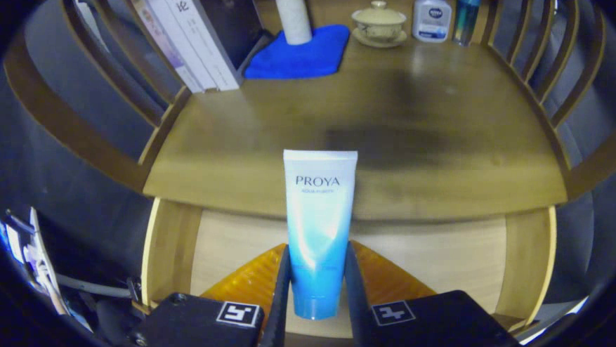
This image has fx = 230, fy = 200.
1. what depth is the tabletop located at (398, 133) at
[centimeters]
~21.2 centimeters.
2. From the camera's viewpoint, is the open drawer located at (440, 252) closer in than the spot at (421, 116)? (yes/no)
No.
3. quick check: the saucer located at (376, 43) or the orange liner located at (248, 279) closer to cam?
The orange liner.
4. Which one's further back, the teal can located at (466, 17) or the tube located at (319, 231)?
The teal can.
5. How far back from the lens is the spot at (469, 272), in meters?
~0.226 meters.
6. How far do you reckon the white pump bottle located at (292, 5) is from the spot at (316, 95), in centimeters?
~18.0 centimeters.
